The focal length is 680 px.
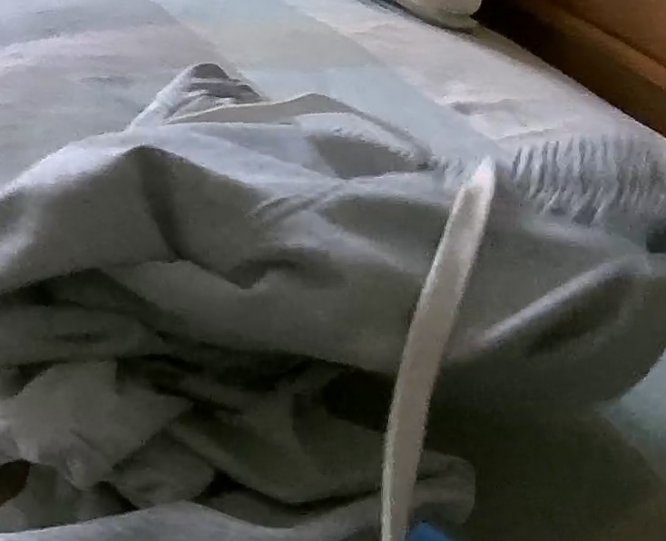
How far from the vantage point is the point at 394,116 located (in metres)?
0.583

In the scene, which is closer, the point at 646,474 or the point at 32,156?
the point at 646,474

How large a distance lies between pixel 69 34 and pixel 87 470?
0.549 metres

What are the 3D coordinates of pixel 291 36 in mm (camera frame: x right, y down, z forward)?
(-36, -251, 703)

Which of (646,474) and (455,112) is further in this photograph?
(455,112)

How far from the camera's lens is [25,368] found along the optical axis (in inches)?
8.00

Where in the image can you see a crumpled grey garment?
(200, 295)

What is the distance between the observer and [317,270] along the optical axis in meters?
0.194

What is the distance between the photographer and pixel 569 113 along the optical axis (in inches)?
28.25

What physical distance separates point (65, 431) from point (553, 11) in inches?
34.86

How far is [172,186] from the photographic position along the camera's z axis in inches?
7.59

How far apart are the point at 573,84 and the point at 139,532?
0.815 m

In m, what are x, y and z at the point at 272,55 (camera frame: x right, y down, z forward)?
(-0.052, -0.209, 0.641)

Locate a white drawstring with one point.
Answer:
(418, 385)

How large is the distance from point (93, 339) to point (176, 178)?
57mm

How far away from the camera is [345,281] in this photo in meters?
0.194

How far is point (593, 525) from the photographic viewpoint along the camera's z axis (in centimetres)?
28.7

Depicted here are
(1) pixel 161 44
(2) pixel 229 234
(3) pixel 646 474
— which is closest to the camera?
(2) pixel 229 234

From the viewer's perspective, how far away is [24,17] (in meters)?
0.636
